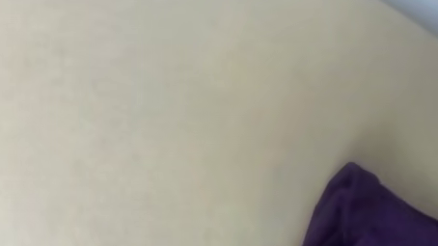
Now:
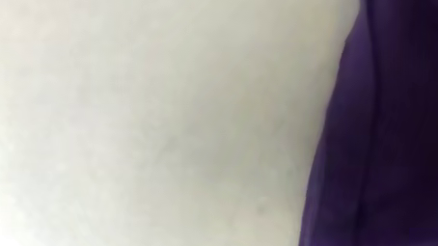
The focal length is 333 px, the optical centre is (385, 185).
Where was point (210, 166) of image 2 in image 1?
out of view
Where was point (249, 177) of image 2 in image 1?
out of view
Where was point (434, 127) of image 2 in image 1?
out of view
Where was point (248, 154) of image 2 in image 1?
out of view
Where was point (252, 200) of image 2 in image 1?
out of view
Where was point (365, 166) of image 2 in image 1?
out of view
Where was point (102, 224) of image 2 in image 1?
out of view
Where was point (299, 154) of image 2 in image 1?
out of view
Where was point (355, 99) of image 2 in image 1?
out of view
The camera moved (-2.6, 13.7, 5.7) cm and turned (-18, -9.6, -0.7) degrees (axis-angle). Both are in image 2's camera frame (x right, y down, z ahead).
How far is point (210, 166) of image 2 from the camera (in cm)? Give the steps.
Match in image 1: out of view, so can't triangulate
Depth by eye ≈ 10.3 cm
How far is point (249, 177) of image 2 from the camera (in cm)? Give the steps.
Match in image 1: out of view, so can't triangulate
Depth by eye ≈ 11.1 cm
